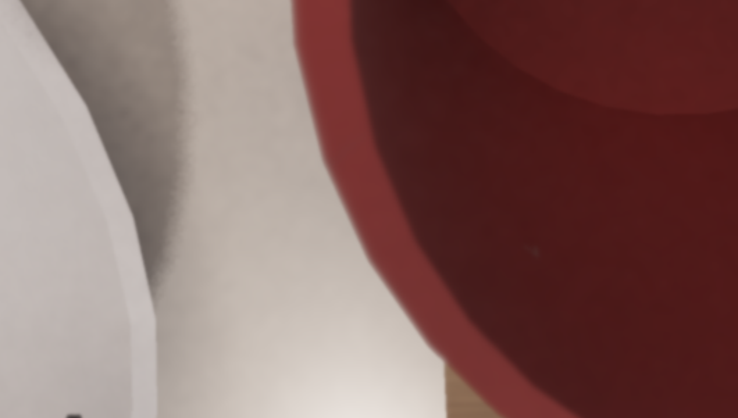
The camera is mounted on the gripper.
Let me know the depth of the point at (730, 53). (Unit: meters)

0.129 m

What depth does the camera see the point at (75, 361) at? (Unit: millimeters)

137 mm

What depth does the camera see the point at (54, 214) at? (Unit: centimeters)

12.7 cm

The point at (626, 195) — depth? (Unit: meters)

0.108 m

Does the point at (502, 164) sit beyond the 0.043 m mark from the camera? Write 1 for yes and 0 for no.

1

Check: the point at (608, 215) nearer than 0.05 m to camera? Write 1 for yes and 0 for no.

0

